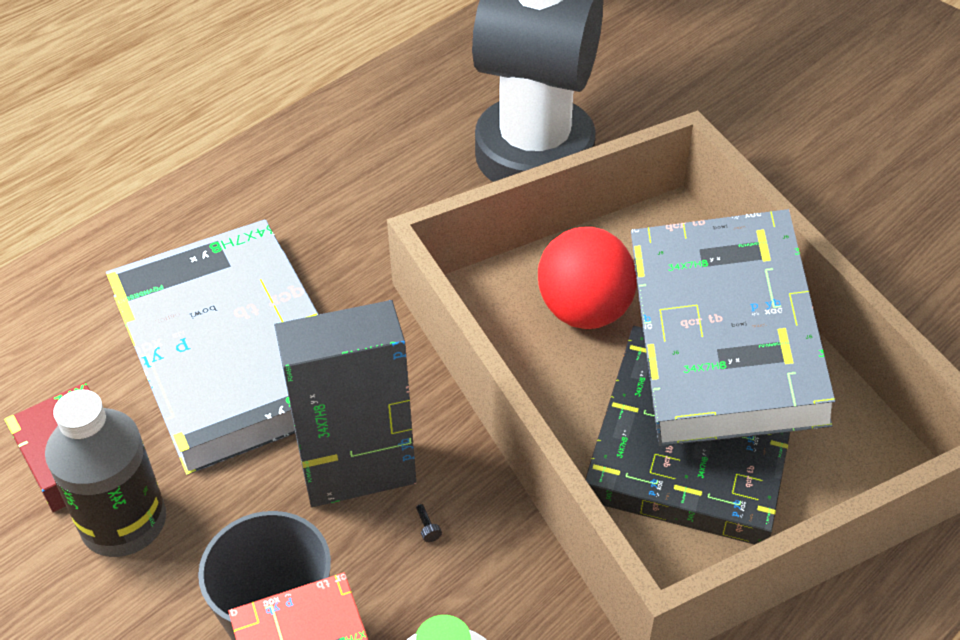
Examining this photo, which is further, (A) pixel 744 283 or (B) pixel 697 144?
(B) pixel 697 144

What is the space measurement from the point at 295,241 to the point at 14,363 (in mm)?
254

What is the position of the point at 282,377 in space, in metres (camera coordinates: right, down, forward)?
(-0.152, 0.044, 0.950)

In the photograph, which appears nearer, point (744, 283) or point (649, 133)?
point (744, 283)

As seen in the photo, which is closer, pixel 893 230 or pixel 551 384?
pixel 551 384

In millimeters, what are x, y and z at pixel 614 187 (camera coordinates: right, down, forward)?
(118, -116, 1086)

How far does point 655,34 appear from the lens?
1.293m

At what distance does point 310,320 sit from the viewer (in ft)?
2.660

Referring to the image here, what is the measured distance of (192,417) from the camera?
925 millimetres

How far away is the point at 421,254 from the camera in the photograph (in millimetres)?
974

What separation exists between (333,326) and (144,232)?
1.200 ft

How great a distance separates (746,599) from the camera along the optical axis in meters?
0.816

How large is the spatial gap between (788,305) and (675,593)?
0.243 meters

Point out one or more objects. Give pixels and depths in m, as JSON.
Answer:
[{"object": "bolt", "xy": [429, 528], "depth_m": 0.877}, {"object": "book", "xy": [215, 339], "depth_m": 0.977}]

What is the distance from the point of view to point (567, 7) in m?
1.016

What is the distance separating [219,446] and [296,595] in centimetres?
23.8

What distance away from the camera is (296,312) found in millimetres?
995

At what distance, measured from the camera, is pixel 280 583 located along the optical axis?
837 mm
